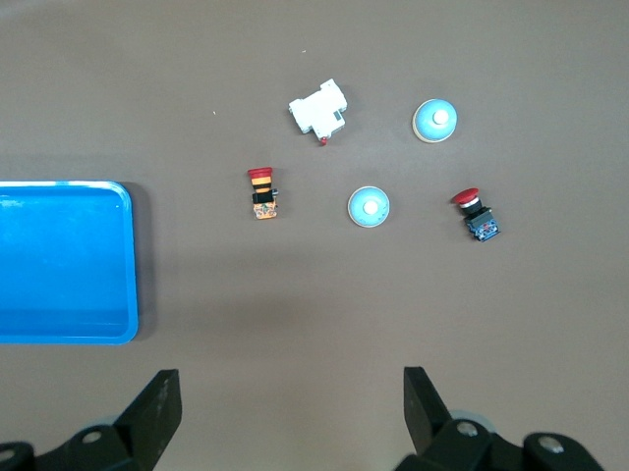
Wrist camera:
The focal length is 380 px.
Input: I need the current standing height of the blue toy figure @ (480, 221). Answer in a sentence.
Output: The blue toy figure @ (480, 221) stands 1.2 inches high.
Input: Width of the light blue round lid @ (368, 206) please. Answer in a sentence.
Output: The real width of the light blue round lid @ (368, 206) is roughly 2.4 inches.
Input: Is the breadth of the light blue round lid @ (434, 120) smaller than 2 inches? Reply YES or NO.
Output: NO
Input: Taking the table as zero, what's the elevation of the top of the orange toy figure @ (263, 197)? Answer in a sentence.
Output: Measured up from the table, the highest point of the orange toy figure @ (263, 197) is at 1.2 inches.
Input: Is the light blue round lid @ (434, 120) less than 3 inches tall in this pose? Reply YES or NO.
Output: YES
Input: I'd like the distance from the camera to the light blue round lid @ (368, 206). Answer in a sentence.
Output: The light blue round lid @ (368, 206) lies at roughly 22.2 inches from the camera.
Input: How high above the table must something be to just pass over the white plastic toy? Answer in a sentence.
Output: The top of the white plastic toy is 1.3 inches above the table.
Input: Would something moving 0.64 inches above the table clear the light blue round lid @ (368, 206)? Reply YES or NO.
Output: NO
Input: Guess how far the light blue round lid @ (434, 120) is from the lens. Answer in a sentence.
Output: From the lens, the light blue round lid @ (434, 120) is about 21.6 inches away.
